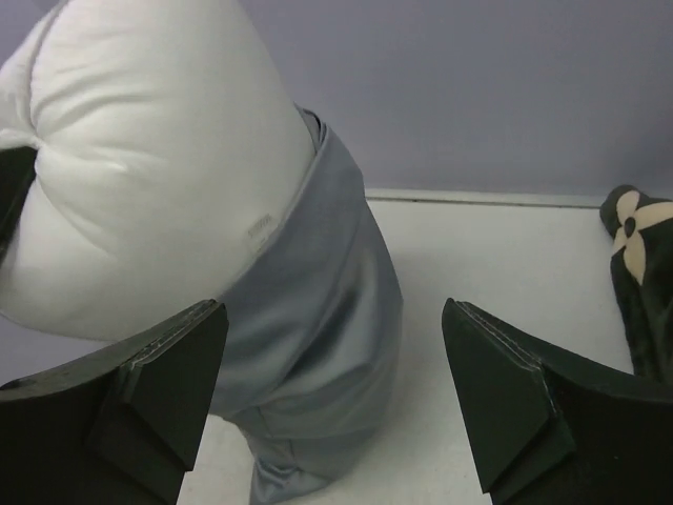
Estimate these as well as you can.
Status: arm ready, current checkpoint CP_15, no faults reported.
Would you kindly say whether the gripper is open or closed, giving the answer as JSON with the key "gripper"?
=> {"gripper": "open"}
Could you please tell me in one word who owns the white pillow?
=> Unknown
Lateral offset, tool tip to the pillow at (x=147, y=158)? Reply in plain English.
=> 0.118 m left.
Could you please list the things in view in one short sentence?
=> I can see a white pillow, a grey cloth, a dark fabric with a pale flower pattern, a white surface and two dark gripper fingers.
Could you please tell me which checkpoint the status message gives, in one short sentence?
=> The current checkpoint is CP_15.
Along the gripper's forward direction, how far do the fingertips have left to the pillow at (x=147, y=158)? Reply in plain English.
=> The pillow at (x=147, y=158): 0.136 m.
